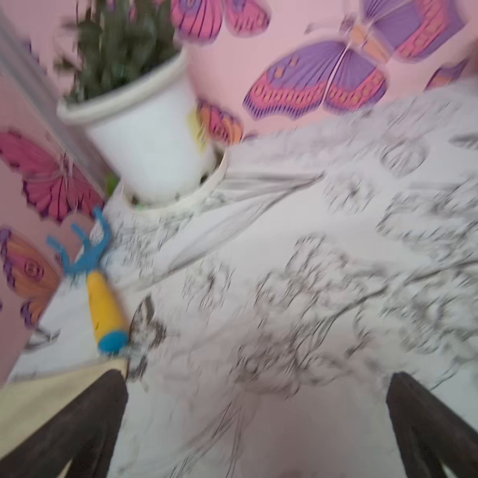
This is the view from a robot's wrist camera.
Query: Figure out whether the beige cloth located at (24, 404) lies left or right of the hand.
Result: To reach the beige cloth located at (24, 404), the hand has to go left.
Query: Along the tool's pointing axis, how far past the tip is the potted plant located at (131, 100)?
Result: The gripper's remaining advance to be level with the potted plant located at (131, 100) is 234 mm.
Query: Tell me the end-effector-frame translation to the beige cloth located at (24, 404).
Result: The fingertips will meet the beige cloth located at (24, 404) after a gripper-frame move of 198 mm to the left, 135 mm down and 79 mm forward.
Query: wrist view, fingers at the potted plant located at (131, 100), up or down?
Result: For pointing at the potted plant located at (131, 100), the required shift in the wrist image is up.
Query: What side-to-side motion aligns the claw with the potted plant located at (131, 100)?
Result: The sideways correction needed to align the end effector with the potted plant located at (131, 100) is 127 mm to the left.
